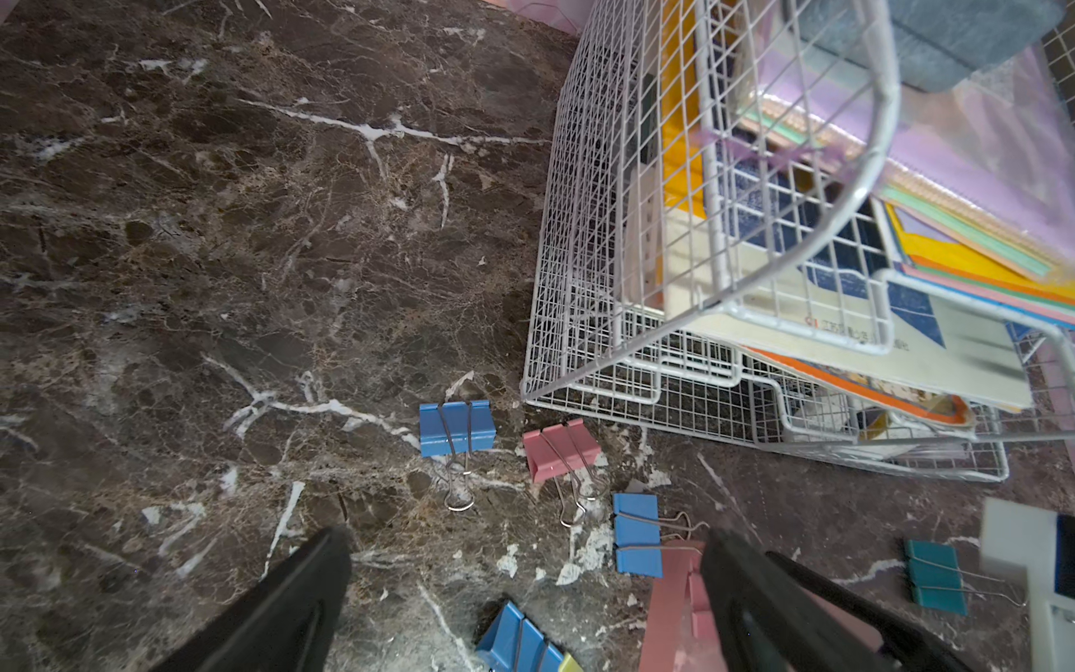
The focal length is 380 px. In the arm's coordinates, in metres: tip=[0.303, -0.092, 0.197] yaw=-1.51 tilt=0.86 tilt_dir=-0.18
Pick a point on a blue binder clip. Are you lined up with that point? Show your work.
Blue binder clip: at (513, 647)
Spot straight below the gripper: (453, 508)
Offset right in the image ≈ 0.041 m
Offset up in the image ≈ -0.074 m
Image right, in the arm's axes = (cos(yaw), sin(yaw)) = (cos(-1.51), sin(-1.51)) = (0.061, -0.998)
Image up, in the arm's axes = (-sin(yaw), cos(yaw)) = (0.998, 0.061)
Move = offset right · image right + offset up · image up = 0.041 · (0.061, -0.998) + (-0.074) · (0.998, 0.061) = (-0.071, -0.045) m
New position = tip + move = (0.303, -0.092) + (-0.071, -0.045) = (0.232, -0.137) m
Distance to move = √((-0.071)² + (-0.045)²) = 0.084 m
Lined up (within 0.02 m)? 0.084 ≥ 0.02, so no
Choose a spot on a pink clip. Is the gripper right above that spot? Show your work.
Pink clip: at (561, 439)
Spot straight below the gripper: (453, 508)
Offset right in the image ≈ 0.076 m
Offset up in the image ≈ 0.043 m
Image right, in the arm's axes = (cos(yaw), sin(yaw)) = (cos(-1.51), sin(-1.51)) = (0.061, -0.998)
Image up, in the arm's axes = (-sin(yaw), cos(yaw)) = (0.998, 0.061)
Move = offset right · image right + offset up · image up = 0.076 · (0.061, -0.998) + 0.043 · (0.998, 0.061) = (0.048, -0.073) m
New position = tip + move = (0.303, -0.092) + (0.048, -0.073) = (0.351, -0.165) m
Distance to move = √(0.048² + (-0.073)²) = 0.087 m
Lined up (within 0.02 m)? 0.087 ≥ 0.02, so no
